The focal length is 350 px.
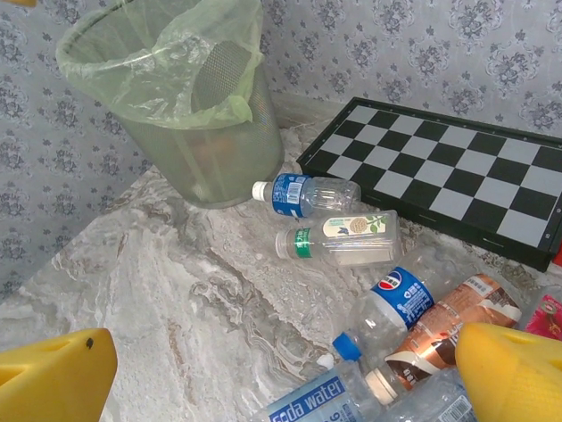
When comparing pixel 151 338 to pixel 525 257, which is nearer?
pixel 525 257

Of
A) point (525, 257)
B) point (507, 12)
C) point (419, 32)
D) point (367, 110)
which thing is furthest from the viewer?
point (367, 110)

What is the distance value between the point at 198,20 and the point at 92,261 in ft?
1.469

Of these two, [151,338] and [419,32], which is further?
[419,32]

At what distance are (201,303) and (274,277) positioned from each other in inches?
4.36

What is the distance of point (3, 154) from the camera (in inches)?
22.68

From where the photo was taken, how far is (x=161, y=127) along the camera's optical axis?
443mm

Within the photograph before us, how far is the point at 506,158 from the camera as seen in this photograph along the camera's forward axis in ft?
1.502

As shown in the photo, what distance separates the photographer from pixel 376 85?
2.083ft

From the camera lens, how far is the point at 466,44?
49.1cm

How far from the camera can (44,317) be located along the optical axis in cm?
55.4

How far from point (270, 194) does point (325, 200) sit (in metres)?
0.089

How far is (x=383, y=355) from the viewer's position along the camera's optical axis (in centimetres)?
37.4

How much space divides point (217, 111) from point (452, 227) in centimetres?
33.0

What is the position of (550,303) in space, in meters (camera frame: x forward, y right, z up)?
(0.328, 0.257, -0.088)

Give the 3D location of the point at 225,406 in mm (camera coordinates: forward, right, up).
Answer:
(397, -64, -224)

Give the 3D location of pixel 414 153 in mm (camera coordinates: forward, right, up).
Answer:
(507, 195, 85)

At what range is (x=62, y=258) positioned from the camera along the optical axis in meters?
0.629

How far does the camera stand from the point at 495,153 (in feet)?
1.533

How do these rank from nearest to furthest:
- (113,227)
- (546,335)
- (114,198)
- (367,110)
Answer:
(546,335) → (367,110) → (113,227) → (114,198)

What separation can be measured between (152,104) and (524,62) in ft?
1.594

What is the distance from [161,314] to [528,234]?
478mm

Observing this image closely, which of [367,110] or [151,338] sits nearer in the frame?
[151,338]
